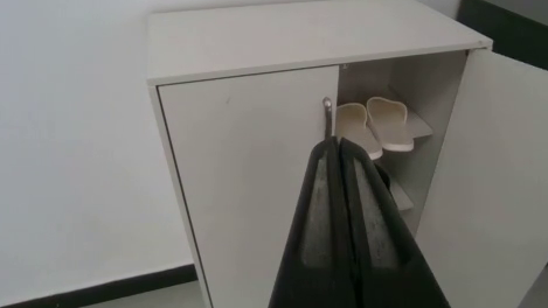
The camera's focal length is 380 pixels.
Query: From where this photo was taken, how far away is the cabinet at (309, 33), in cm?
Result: About 64.4 cm
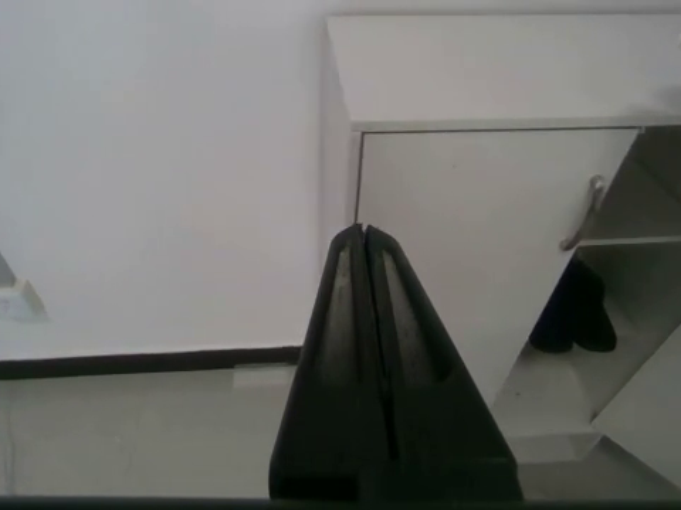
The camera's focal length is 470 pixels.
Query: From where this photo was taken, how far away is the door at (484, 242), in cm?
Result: About 51.2 cm
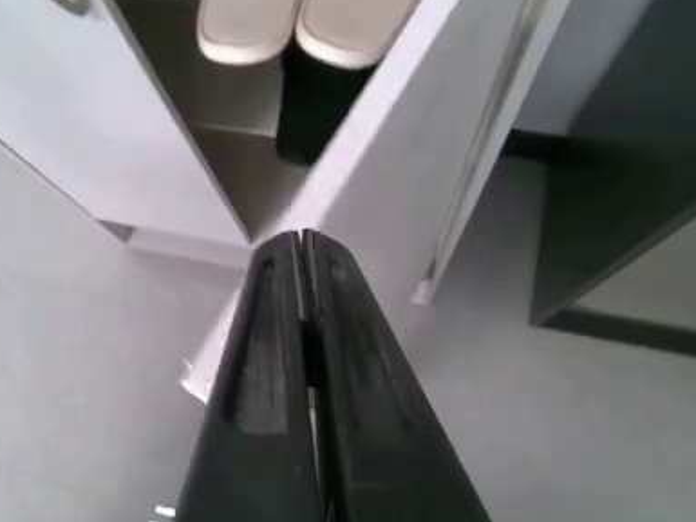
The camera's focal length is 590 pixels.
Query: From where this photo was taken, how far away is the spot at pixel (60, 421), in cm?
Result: About 105.6 cm
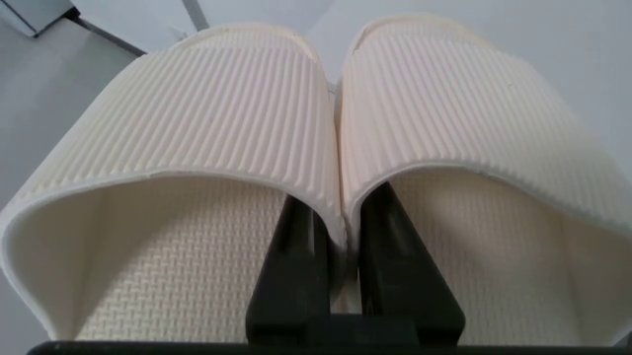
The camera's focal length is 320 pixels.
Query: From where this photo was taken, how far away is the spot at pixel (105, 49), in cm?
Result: About 137.9 cm
